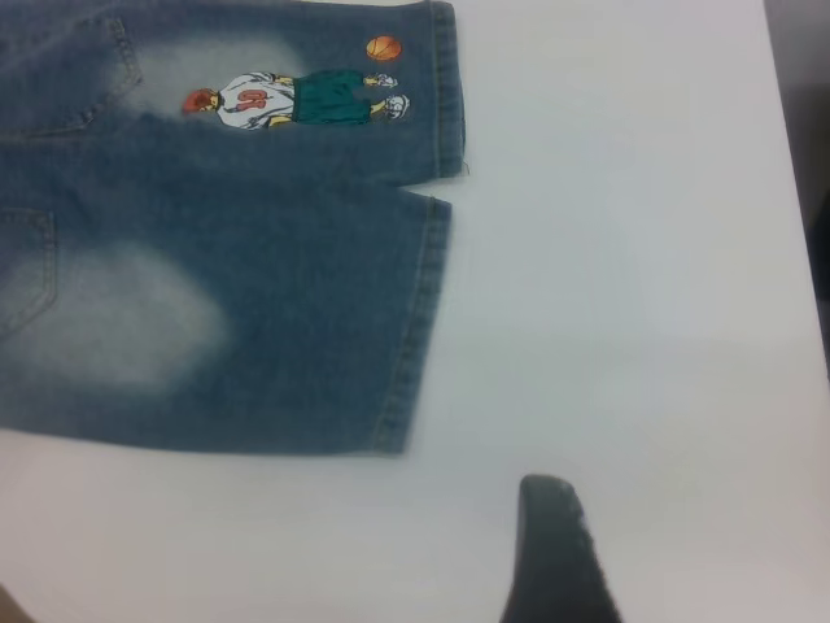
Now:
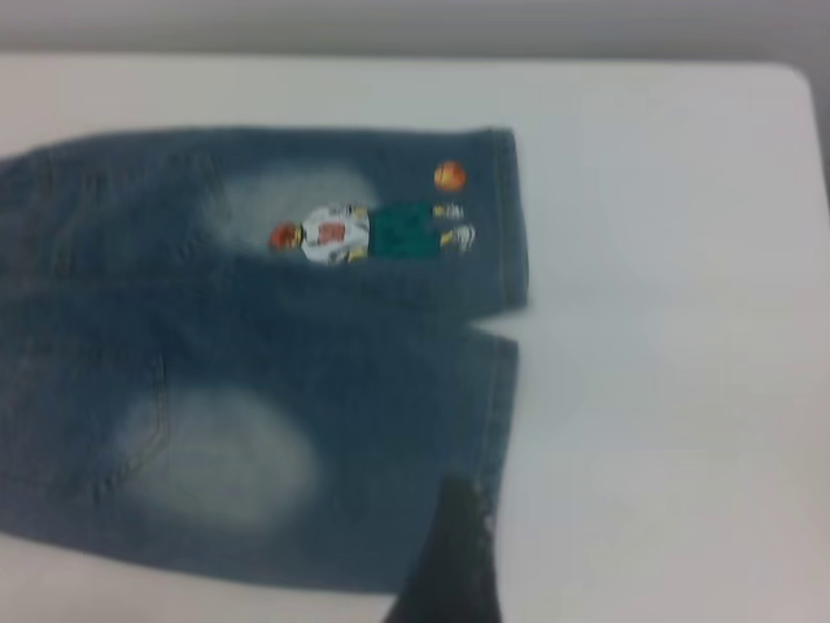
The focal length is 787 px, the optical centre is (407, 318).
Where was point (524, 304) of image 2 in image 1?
[459, 172]
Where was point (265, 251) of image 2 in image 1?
[176, 116]
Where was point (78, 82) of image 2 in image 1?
out of view
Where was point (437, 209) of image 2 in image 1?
[369, 78]
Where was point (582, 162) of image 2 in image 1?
[526, 34]
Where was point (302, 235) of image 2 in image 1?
[220, 101]
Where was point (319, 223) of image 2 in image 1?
[239, 91]
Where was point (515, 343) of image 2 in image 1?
[449, 205]
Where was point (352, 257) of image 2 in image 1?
[273, 123]
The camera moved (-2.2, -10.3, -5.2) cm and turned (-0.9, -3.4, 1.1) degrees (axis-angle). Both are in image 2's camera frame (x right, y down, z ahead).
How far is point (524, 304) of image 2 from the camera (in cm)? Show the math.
Match in image 1: (459, 172)
Lens distortion: small
Without the rotation = (459, 172) rotated by (0.9, 3.4, -1.1) degrees = (503, 157)
Disparity in y = 157 − 304 = -147 px
Pixels from centre = 157 − 318 = -161 px
Depth = (focal length × move down − pixels from centre × move ahead) / disparity = (787 × (-10.3) − (-161) × (-5.2)) / (-147) = (-8106.1 − 837.2) / (-147) = -8943.3 / (-147) = 60.8 cm
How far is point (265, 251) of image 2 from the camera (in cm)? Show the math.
Match in image 1: (176, 116)
Lens distortion: small
Without the rotation = (176, 116) rotated by (0.9, 3.4, -1.1) degrees = (221, 110)
Disparity in y = 110 − 251 = -141 px
Pixels from centre = 110 − 318 = -208 px
Depth = (focal length × move down − pixels from centre × move ahead) / disparity = (787 × (-10.3) − (-208) × (-5.2)) / (-141) = (-8106.1 − 1081.6) / (-141) = -9187.7 / (-141) = 65.2 cm
